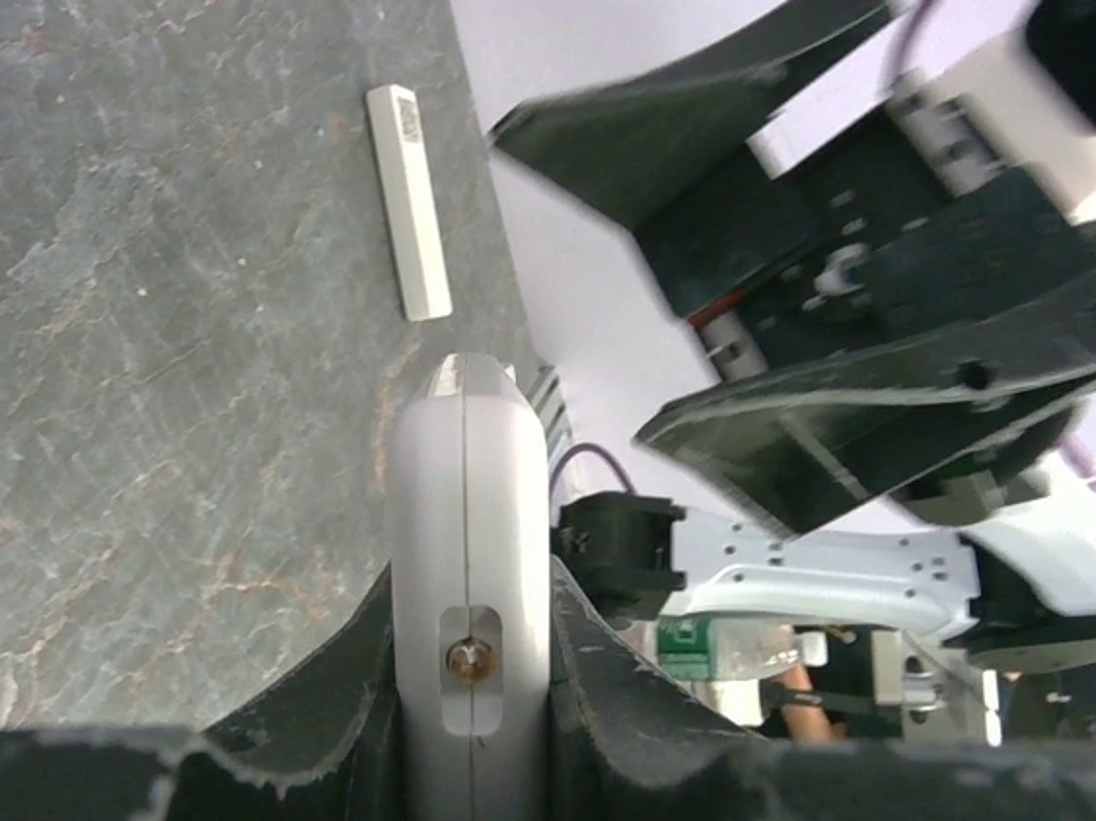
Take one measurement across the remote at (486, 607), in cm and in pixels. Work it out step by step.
Physical span ~ 1.6 cm
Endpoints: (394, 610), (548, 606)
Span in pixels = sqrt((548 - 394)**2 + (610 - 606)**2) = 154 px
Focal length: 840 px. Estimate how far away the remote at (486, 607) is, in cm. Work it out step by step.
Distance = focal length * physical span / span in pixels = 840 * 1.6 / 154 = 8.7 cm
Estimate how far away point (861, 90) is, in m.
0.661
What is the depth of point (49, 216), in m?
0.305
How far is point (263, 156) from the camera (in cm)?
43.1
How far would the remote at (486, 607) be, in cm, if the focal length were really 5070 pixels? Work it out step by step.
Distance = focal length * physical span / span in pixels = 5070 * 1.6 / 154 = 52.7 cm
